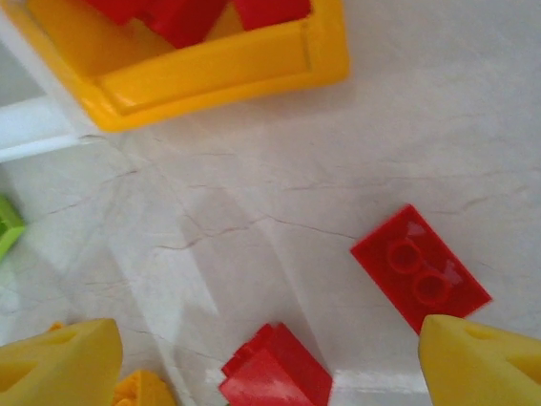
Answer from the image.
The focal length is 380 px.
camera depth of the orange bin @ column 219, row 65 ... 153 mm.
the spot at column 260, row 84 compared to the spot at column 88, row 190, nearer ... The spot at column 260, row 84.
the spot at column 392, row 163 compared to the spot at column 19, row 22, nearer ... The spot at column 19, row 22.
